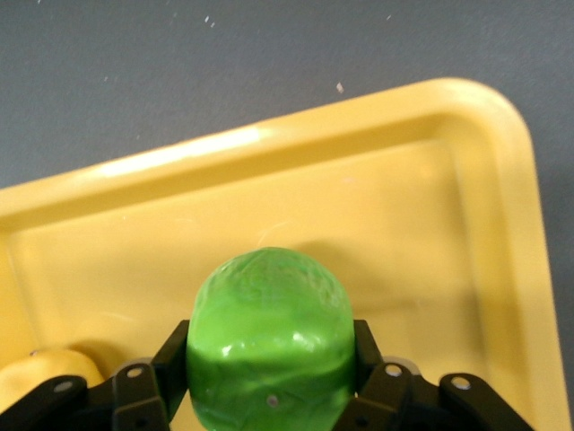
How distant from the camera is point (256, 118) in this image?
191 mm

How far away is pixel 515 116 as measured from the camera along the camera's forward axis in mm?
147

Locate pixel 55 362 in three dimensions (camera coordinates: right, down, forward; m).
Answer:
(-0.143, 0.089, 0.210)

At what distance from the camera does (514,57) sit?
167 mm

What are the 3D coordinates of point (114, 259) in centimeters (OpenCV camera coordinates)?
(-11.0, 2.7, 21.7)

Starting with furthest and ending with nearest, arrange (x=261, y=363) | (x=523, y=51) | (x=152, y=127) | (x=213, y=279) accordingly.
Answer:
1. (x=152, y=127)
2. (x=523, y=51)
3. (x=213, y=279)
4. (x=261, y=363)

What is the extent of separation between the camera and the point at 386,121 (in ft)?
0.528

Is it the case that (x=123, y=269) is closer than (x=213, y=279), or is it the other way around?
(x=213, y=279)

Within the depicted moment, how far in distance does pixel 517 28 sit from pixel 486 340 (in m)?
0.158

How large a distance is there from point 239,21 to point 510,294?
19.3 cm

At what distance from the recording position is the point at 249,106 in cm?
19.0

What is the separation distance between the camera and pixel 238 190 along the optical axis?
0.193 metres

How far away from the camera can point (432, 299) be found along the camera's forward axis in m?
0.186

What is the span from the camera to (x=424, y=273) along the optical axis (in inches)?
7.26

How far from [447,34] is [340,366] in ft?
0.530

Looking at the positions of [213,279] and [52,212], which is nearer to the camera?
[213,279]

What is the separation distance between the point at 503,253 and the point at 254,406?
129 millimetres

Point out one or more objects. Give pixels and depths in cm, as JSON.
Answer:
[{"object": "apple", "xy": [267, 345], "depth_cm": 11.5}]
